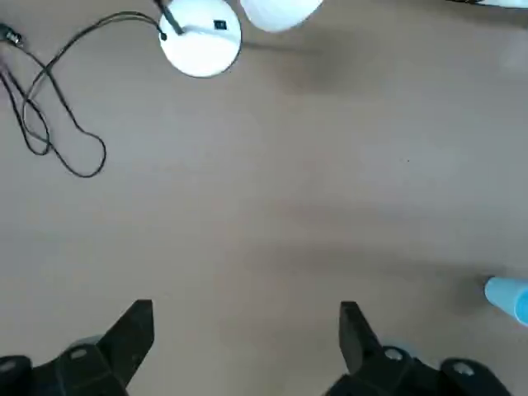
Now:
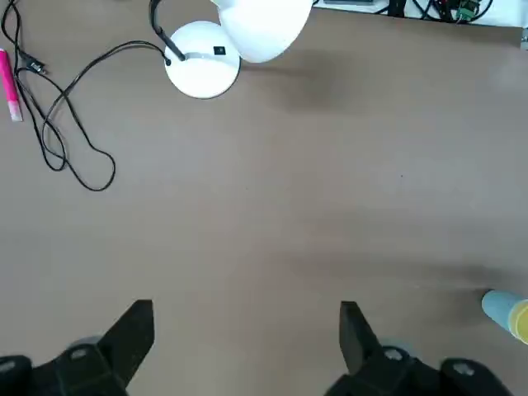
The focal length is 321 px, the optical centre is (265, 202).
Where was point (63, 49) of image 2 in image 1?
[44, 18]
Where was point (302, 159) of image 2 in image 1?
[306, 144]
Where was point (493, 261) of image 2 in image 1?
[496, 248]
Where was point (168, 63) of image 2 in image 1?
[164, 38]
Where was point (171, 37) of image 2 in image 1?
[169, 6]
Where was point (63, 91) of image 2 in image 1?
[45, 67]
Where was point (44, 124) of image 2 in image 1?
[25, 103]
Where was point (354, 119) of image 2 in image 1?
[360, 102]
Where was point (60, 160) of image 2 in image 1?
[43, 143]
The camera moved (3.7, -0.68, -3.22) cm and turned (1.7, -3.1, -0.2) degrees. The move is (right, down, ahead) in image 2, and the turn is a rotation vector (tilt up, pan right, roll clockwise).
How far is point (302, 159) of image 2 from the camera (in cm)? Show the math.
Match in image 1: (306, 144)
Lens distortion: small
Without the rotation = (306, 144) rotated by (-1.7, 3.1, 0.2) degrees = (324, 154)
Disparity in x = 324 - 302 = 22 px
Pixels from centre = 324 - 265 = 59 px
Depth = (focal length × move right - pixels from centre × move ahead) / disparity = (321 × 3.7 - 59 × (-3.22)) / 22 = (1187.7 - (-189.98)) / 22 = 1377.68 / 22 = 62.6 cm
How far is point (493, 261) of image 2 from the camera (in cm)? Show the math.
Match in image 1: (496, 248)
Lens distortion: small
Without the rotation = (496, 248) rotated by (-1.7, 3.1, 0.2) degrees = (525, 261)
Disparity in x = 525 - 493 = 32 px
Pixels from centre = 525 - 265 = 260 px
Depth = (focal length × move right - pixels from centre × move ahead) / disparity = (321 × 3.7 - 260 × (-3.22)) / 32 = (1187.7 - (-837.2)) / 32 = 2024.9 / 32 = 63.3 cm
